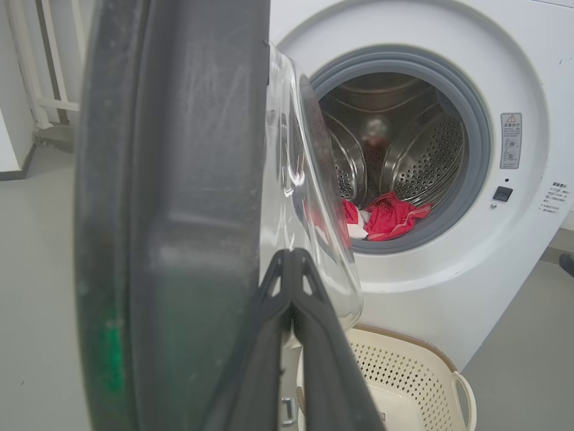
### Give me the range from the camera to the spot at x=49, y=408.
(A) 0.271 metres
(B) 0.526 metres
(B)

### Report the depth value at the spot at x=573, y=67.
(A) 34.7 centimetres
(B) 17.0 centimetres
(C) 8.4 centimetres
(A)

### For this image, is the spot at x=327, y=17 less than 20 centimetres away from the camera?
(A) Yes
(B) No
(B)

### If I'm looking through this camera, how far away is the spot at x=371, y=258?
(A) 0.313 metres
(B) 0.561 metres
(B)

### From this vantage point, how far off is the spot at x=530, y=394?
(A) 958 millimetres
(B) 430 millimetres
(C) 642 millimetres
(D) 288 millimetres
(C)

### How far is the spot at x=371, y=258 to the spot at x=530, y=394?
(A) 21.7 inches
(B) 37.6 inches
(A)

